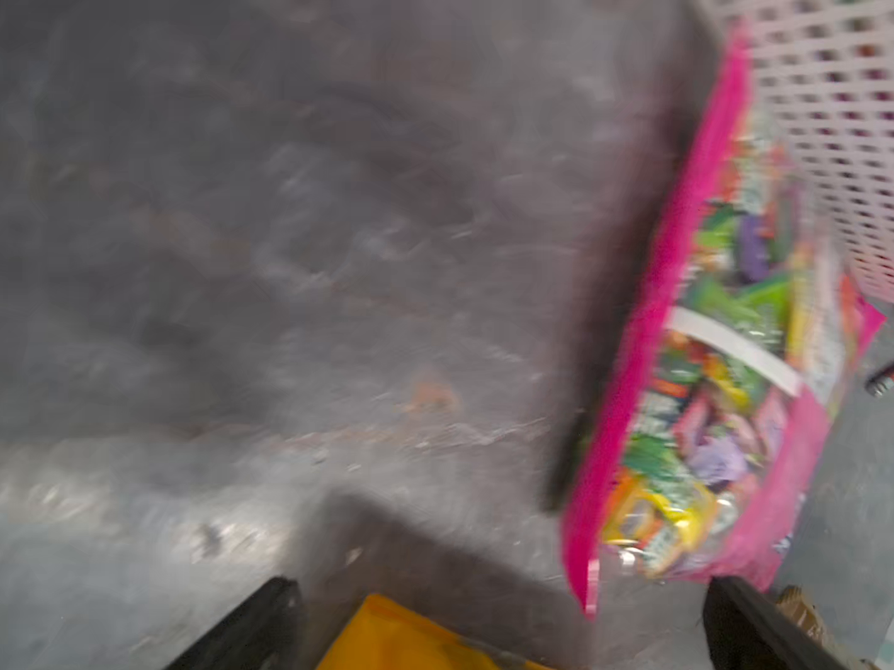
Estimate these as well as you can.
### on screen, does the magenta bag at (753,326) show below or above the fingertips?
above

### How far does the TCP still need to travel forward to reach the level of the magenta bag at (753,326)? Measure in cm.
10.8

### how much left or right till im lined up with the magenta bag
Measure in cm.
right 11.0

